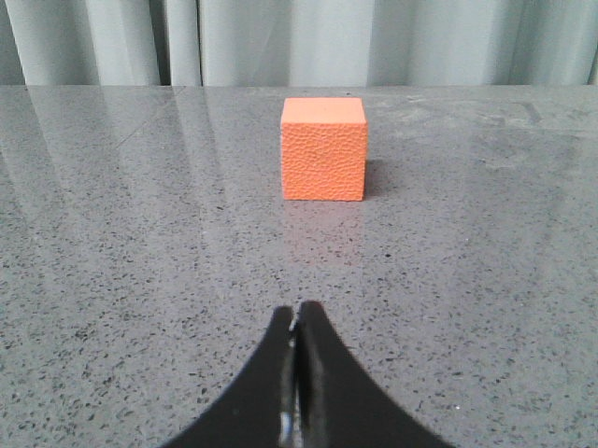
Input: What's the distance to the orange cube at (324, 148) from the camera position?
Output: Somewhere near 31.9cm.
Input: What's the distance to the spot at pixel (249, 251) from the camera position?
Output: Somewhere near 28.0cm.
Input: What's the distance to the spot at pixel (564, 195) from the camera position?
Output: Somewhere near 34.0cm.
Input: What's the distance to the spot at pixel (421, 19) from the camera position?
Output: Somewhere near 61.4cm.
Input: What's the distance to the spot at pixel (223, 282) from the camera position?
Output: Somewhere near 25.4cm.
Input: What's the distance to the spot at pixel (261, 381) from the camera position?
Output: Somewhere near 7.8cm.
